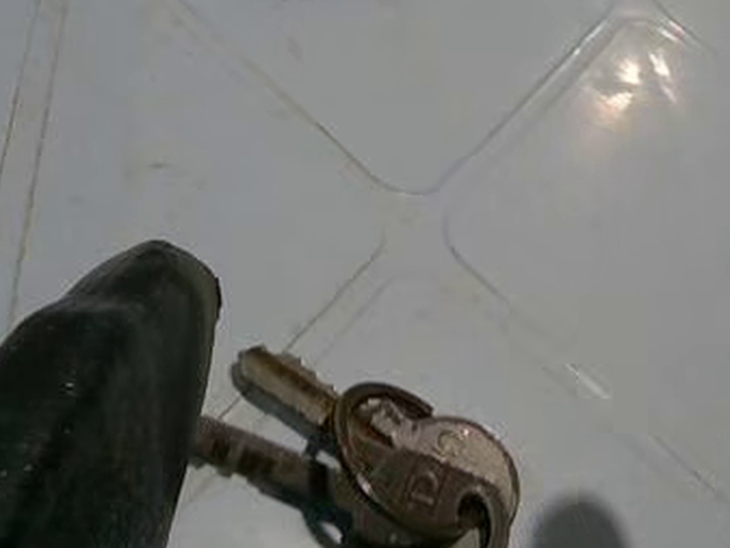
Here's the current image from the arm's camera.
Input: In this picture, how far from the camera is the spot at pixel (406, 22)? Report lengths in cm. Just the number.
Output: 19.5
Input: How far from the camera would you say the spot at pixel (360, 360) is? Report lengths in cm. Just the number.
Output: 13.9
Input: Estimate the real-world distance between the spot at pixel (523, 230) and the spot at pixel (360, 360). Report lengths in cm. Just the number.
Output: 4.7
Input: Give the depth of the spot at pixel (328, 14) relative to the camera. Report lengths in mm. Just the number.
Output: 189
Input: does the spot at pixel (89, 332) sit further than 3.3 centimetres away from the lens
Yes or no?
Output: Yes.
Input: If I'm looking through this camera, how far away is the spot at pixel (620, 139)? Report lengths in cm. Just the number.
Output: 19.2
